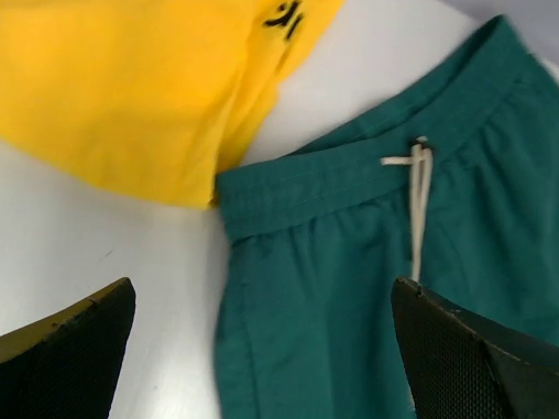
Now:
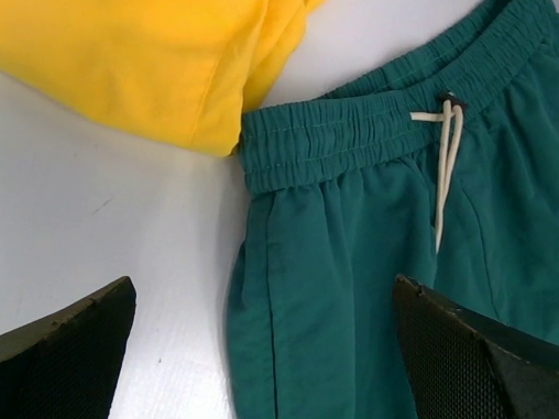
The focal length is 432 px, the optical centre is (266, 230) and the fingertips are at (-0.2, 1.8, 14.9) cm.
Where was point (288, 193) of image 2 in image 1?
[257, 239]
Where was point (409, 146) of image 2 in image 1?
[382, 189]
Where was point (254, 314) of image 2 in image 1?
[234, 346]
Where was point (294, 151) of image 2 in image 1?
[261, 203]
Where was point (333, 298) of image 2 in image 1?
[306, 330]
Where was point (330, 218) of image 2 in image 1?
[299, 259]
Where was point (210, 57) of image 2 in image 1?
[189, 129]
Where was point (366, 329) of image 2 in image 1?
[346, 358]
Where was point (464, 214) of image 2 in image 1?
[442, 248]
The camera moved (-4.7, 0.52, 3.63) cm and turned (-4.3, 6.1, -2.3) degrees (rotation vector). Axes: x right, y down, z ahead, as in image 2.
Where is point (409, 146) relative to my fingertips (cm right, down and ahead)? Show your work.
Match in image 1: (382, 189)
Lens distortion: small
Corrected for the turn = (382, 189) rotated by (4.3, -6.1, 2.3) degrees = (337, 161)
Disparity in x = 337 - 409 = -72 px
Pixels from centre = 337 - 266 = 71 px
Depth = (focal length * move right - pixels from centre * move ahead) / disparity = (432 * (-4.7) - 71 * 3.63) / (-72) = (-2030.4 - 257.73) / (-72) = -2288.13 / (-72) = 31.8 cm
Right of the camera = (x - centre x) * depth / focal length = (409 - 266) * 31.8 / 432 = 10.5 cm
Down from the camera = (y - centre y) * depth / focal length = (146 - 230) * 31.8 / 432 = -6.2 cm
Offset = (right, down, depth) - fingertips = (10.5, -6.2, 31.8) - (-0.2, 1.8, 14.9) = (10.7, -8.0, 16.9) cm
Between the fingers? no
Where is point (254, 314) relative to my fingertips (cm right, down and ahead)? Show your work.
Match in image 1: (234, 346)
Lens distortion: small
Corrected for the turn = (234, 346) rotated by (4.3, -6.1, 2.3) degrees = (184, 311)
Disparity in x = 184 - 254 = -70 px
Pixels from centre = 184 - 266 = -82 px
Depth = (focal length * move right - pixels from centre * move ahead) / disparity = (432 * (-4.7) - (-82) * 3.63) / (-70) = (-2030.4 - (-297.66)) / (-70) = -1732.74 / (-70) = 24.8 cm
Right of the camera = (x - centre x) * depth / focal length = (254 - 266) * 24.8 / 432 = -0.7 cm
Down from the camera = (y - centre y) * depth / focal length = (314 - 230) * 24.8 / 432 = 4.8 cm
Offset = (right, down, depth) - fingertips = (-0.7, 4.8, 24.8) - (-0.2, 1.8, 14.9) = (-0.5, 3.0, 9.9) cm
Between the fingers? no
